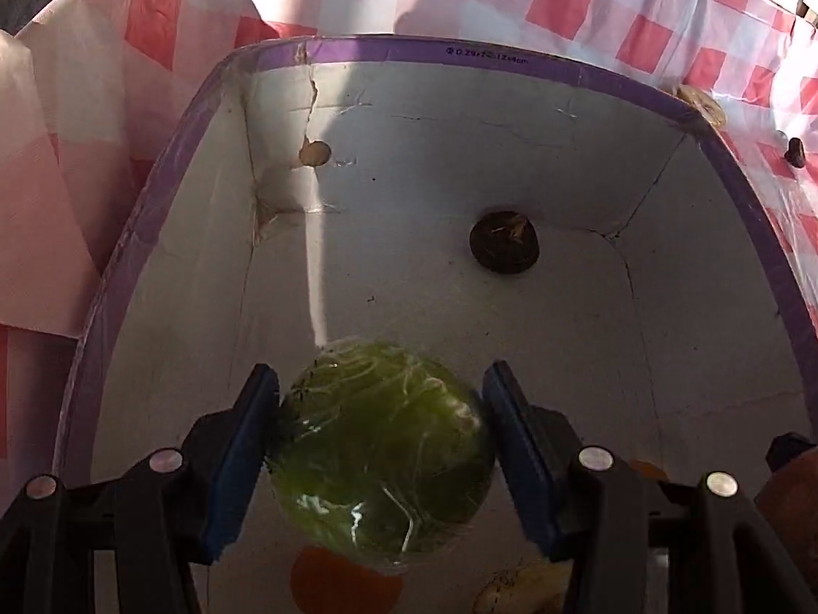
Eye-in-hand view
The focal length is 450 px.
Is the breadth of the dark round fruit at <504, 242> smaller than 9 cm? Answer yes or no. Yes
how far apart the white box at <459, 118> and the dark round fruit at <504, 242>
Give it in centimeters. I get 7.5 cm.
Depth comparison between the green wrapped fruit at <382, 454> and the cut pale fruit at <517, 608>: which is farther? Probably the cut pale fruit.
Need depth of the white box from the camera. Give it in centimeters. 22.4 cm or so.
